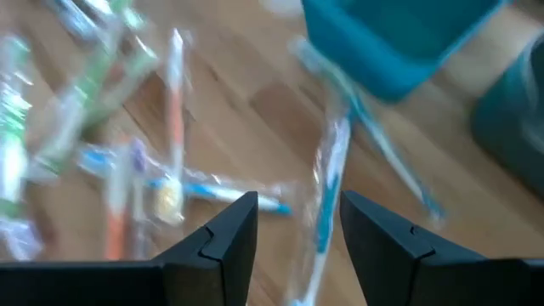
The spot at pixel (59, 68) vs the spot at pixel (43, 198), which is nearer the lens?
spot at pixel (43, 198)
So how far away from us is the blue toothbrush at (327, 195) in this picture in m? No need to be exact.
0.21
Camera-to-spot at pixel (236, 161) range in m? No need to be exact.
0.23
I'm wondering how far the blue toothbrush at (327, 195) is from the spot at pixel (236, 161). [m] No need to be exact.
0.08
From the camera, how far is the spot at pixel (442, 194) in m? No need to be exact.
0.21
